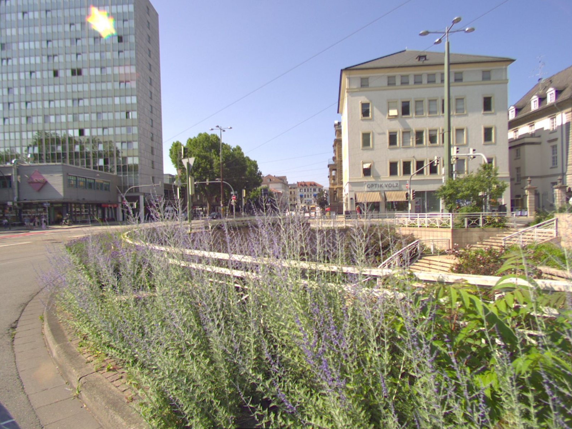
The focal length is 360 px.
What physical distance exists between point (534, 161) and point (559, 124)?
5423mm

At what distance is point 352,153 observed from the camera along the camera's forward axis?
151 feet

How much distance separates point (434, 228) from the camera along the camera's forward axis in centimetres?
2307

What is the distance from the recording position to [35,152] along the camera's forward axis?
6504 centimetres

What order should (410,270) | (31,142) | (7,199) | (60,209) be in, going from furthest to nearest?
1. (31,142)
2. (60,209)
3. (7,199)
4. (410,270)

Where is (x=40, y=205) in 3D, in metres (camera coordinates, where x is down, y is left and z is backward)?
(-1.31, 35.85, -49.61)

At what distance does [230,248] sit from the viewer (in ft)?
62.6

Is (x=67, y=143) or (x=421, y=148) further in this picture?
(x=67, y=143)

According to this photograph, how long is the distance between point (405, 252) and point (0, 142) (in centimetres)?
7713

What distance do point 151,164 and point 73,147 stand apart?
1422cm

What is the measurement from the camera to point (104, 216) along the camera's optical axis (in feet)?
204

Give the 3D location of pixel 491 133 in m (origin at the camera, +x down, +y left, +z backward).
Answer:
(-10.09, -26.28, -47.91)

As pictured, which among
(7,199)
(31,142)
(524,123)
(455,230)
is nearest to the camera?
(455,230)

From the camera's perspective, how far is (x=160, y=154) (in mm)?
75571

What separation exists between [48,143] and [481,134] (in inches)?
2830

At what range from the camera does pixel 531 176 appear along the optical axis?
51.3m

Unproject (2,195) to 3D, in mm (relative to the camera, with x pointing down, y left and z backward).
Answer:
(-2578, 40517, -48264)

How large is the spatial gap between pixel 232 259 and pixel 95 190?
48565mm

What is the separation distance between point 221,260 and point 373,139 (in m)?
33.2

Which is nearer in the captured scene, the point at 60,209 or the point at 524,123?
the point at 60,209

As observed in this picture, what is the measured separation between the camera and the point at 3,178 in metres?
48.5

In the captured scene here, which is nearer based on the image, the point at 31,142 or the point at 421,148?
the point at 421,148

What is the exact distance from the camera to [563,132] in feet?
154
